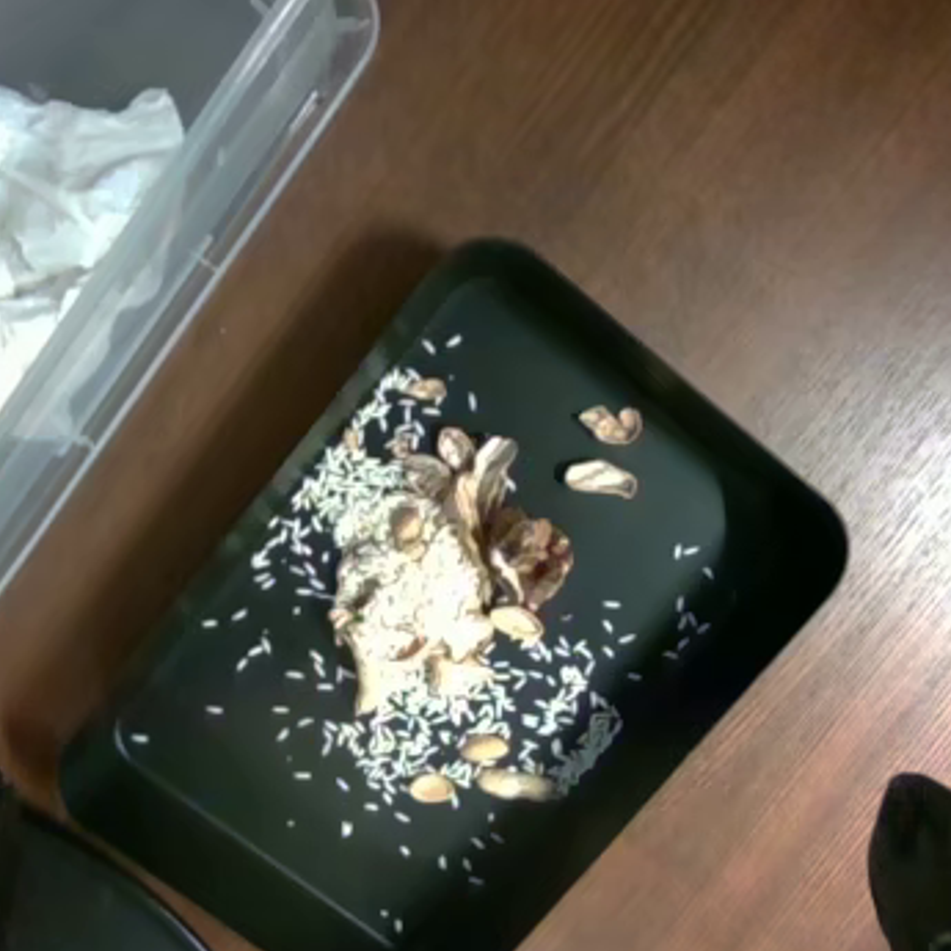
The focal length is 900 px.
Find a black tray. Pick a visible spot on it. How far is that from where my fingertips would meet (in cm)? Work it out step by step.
Where the fingertips would meet: pixel (436, 817), depth ≈ 9.5 cm
Black tray: pixel (180, 784), depth ≈ 37.7 cm
Ahead = object depth - fingertip depth = 37.7 - 9.5 = 28.2 cm
Right of the fingertips ≈ -10.9 cm
Down from the fingertips ≈ 9.0 cm
Straight-line distance = √(ahead² + right² + down²) = √(28.2² + (-10.9)² + 9.0²) = 31.5 cm
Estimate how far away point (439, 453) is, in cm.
35.4
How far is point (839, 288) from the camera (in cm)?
35.3
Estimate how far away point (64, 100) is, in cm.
33.4
